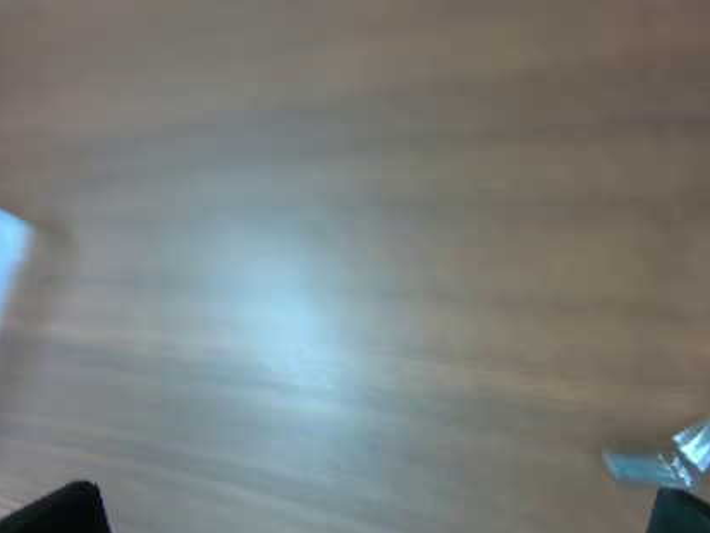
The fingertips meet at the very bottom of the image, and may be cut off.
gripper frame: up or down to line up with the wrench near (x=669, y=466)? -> down
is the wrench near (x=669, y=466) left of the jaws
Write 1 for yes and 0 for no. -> 0
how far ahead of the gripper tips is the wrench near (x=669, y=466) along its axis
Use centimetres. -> 13.5 cm
